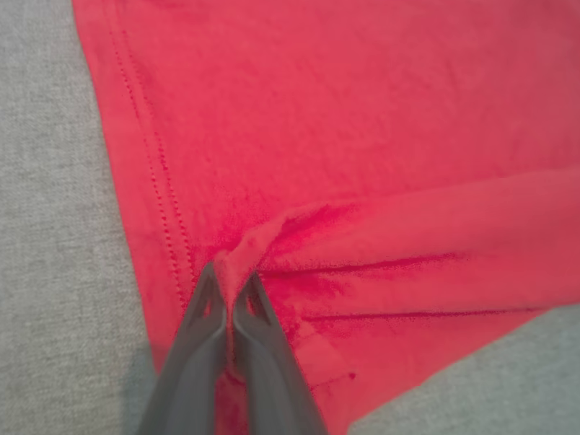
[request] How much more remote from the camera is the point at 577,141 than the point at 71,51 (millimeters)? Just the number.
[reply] 46
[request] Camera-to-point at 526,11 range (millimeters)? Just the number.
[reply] 194
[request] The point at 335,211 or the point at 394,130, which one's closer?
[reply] point at 335,211
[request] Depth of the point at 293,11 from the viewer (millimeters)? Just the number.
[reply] 156
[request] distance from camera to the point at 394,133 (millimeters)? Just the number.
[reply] 146
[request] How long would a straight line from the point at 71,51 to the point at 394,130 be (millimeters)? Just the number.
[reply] 127
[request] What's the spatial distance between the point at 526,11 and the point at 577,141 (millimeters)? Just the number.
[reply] 74
